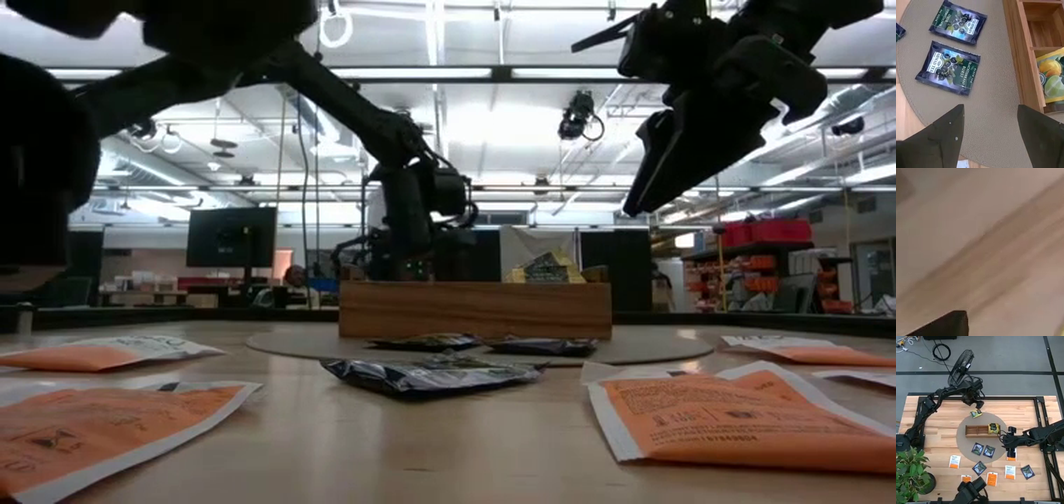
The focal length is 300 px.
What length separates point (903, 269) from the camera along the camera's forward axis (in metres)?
0.112

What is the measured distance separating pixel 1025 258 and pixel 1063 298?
0.023 metres

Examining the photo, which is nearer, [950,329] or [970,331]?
[950,329]

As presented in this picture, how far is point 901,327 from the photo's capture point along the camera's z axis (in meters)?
0.117

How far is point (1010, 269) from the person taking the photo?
0.112 m

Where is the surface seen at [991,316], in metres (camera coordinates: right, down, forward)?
(0.005, 0.025, 0.117)

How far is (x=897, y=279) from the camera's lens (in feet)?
0.370

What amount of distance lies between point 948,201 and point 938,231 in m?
0.011

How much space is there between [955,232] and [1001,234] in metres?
0.016

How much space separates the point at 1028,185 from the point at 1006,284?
0.037 meters

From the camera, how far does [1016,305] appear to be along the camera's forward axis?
0.380 feet

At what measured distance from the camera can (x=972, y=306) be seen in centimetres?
11.6

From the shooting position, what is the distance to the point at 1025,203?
0.350ft

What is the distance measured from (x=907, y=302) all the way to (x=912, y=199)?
0.119ft

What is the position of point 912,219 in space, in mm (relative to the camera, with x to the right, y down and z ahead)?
(-21, -11, 108)

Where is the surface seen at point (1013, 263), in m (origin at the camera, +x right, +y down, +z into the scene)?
(0.013, 0.004, 0.112)

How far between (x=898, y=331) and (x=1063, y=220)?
73mm

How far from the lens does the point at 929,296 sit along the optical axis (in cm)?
11.4

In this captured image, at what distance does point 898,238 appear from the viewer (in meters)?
0.109
